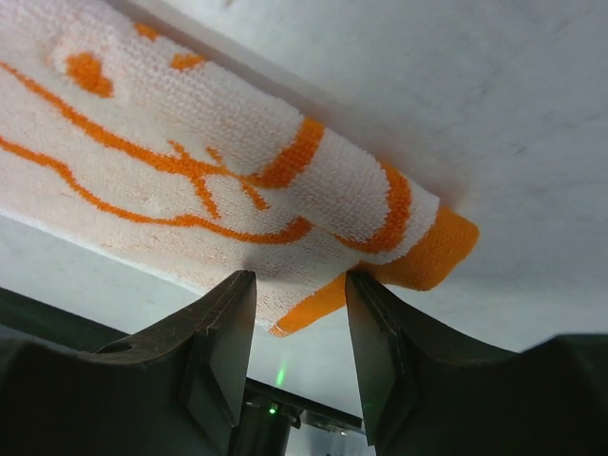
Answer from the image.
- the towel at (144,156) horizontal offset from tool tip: 1.8 in left
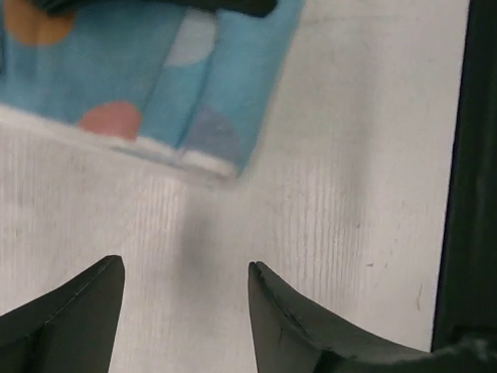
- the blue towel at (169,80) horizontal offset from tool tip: 0.5 in left
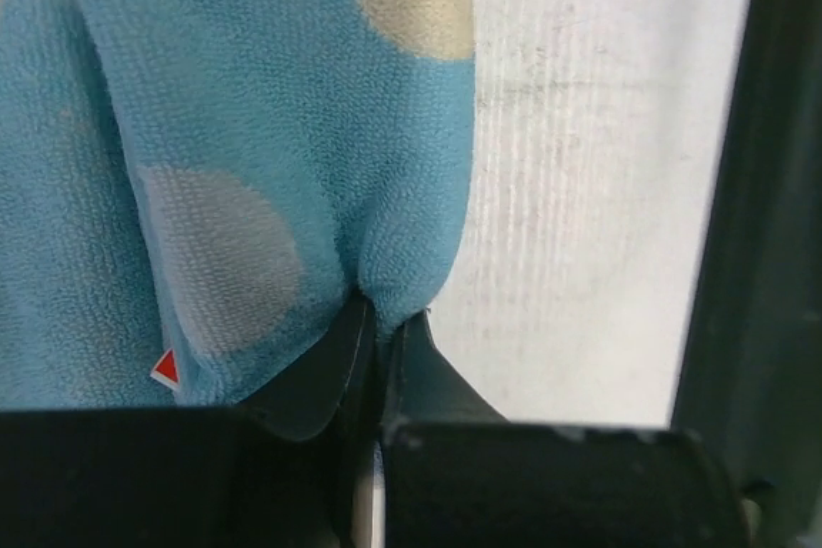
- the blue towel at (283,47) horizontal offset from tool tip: 0.8 in left
